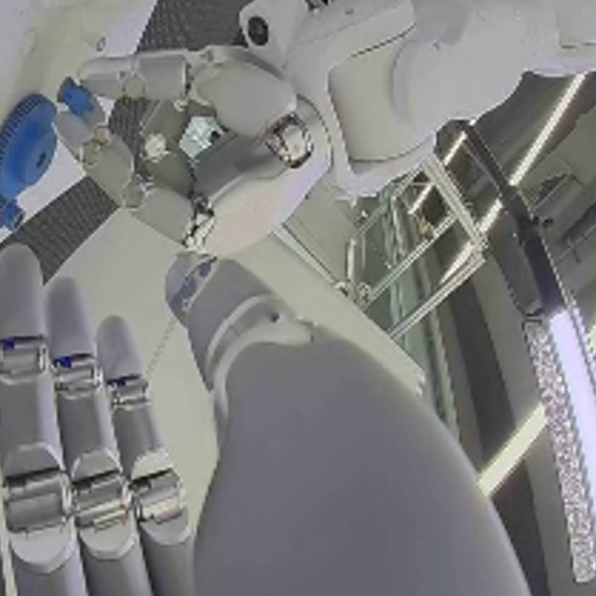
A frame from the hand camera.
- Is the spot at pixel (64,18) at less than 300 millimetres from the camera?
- Yes
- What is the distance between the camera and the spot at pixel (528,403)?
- Roughly 2327 millimetres
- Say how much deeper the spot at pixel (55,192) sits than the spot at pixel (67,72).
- Roughly 101 millimetres
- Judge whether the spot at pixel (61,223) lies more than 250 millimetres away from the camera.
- Yes
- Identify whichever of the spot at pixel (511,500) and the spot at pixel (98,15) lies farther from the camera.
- The spot at pixel (511,500)
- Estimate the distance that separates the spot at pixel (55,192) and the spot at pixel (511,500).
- Roughly 2732 millimetres
